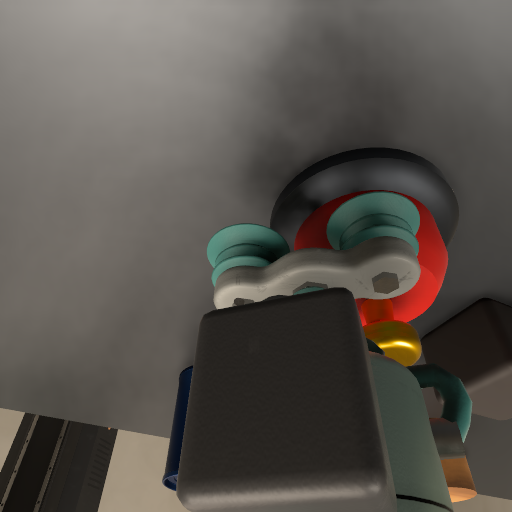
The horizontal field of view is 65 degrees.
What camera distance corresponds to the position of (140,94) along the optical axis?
16.0 cm

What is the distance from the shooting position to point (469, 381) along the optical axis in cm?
23.5

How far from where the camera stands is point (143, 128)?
0.559ft

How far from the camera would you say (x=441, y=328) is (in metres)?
0.27

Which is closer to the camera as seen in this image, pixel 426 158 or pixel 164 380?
pixel 426 158

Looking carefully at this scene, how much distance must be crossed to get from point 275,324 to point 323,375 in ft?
0.04

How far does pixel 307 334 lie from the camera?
7.0 cm

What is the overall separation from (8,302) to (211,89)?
0.674ft

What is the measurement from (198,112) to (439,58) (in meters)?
0.09

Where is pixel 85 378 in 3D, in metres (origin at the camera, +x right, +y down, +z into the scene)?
(-0.146, 0.105, 0.345)

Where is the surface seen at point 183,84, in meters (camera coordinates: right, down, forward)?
(-0.028, -0.067, 0.156)

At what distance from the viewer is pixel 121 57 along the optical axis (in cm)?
14.9

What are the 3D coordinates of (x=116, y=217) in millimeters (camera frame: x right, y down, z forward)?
(-72, -20, 208)

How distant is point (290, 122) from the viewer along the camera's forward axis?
16.7cm

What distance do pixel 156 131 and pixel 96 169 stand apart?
0.04 meters

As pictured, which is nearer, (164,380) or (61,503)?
(164,380)

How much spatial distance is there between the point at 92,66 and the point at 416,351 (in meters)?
0.16

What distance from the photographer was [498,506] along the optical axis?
286.2 centimetres

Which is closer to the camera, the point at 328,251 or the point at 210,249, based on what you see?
the point at 328,251

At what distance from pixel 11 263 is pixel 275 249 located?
6.83 inches

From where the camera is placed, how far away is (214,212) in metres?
0.20

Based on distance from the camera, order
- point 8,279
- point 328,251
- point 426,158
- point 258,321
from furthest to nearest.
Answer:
point 8,279, point 426,158, point 328,251, point 258,321

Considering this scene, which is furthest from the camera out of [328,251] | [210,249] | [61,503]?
[61,503]
